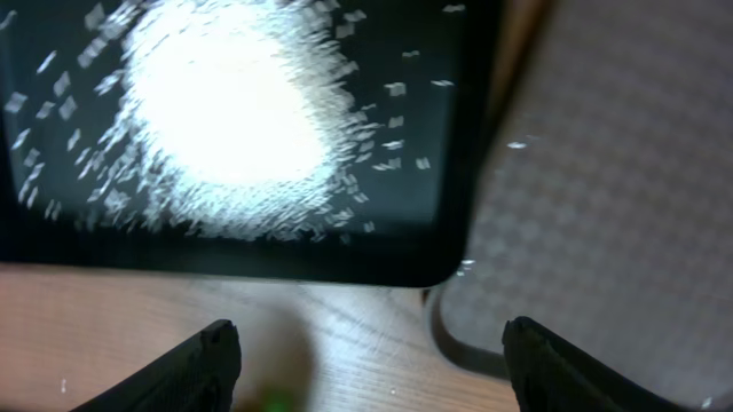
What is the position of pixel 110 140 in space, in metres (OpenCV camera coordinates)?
(-0.147, -0.038, 0.210)

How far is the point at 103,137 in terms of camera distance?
209 mm

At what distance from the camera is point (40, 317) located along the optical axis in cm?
23.6

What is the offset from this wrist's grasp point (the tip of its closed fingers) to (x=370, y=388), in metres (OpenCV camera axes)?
(0.002, 0.099, 0.175)

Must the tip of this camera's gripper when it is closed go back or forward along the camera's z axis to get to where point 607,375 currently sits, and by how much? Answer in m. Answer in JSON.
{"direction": "back", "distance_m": 0.032}

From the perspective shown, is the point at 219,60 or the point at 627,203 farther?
the point at 627,203

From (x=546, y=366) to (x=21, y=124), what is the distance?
27.6cm

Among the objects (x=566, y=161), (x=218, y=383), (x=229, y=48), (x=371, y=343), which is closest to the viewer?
(x=218, y=383)

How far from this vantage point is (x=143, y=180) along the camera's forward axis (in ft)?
0.71

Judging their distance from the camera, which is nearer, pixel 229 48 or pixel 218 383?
pixel 218 383

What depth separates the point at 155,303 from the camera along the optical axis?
23.9 centimetres

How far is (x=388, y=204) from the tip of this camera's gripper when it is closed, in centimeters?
14.2

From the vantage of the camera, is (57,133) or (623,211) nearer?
(57,133)

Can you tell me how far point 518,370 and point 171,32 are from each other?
0.22 metres

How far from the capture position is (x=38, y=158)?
21.0 centimetres

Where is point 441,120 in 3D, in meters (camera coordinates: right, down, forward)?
(0.043, -0.051, 0.221)

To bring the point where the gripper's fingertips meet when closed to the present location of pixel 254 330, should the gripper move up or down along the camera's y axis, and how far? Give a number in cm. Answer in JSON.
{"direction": "down", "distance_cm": 5.0}

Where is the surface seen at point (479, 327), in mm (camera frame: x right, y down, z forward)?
(77, 85, 260)

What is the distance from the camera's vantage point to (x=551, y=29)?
0.21 metres

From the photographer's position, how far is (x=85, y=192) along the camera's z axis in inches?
8.51

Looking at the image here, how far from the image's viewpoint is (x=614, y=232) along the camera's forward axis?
0.25 m

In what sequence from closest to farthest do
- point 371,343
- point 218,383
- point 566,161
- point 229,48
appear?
point 218,383 → point 229,48 → point 566,161 → point 371,343

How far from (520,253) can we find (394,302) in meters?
0.09

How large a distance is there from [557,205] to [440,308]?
0.10 metres

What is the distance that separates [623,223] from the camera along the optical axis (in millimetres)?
248

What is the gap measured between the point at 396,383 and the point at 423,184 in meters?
0.15

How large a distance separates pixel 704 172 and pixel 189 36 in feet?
1.08
